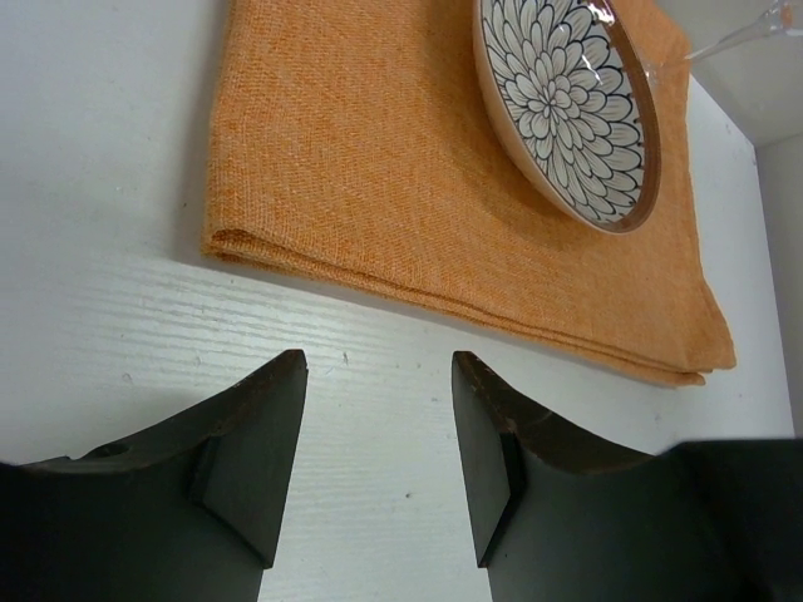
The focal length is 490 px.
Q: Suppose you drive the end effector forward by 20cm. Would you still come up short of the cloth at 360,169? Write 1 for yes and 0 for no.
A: 0
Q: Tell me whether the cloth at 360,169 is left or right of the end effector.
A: left
